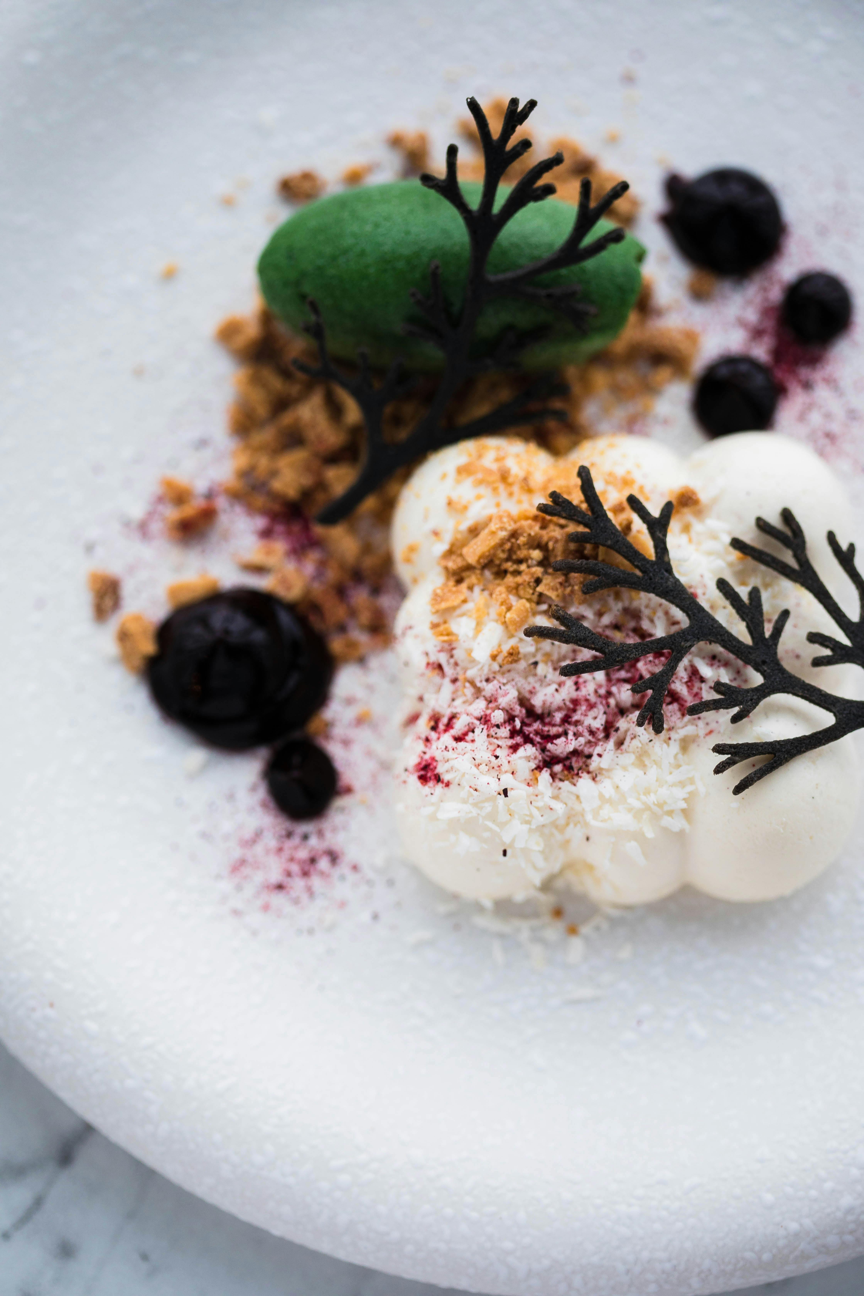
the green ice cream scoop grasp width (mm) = 25
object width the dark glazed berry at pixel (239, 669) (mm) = 27
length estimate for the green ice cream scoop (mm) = 55
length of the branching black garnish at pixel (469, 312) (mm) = 62
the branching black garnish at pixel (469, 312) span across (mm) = 38
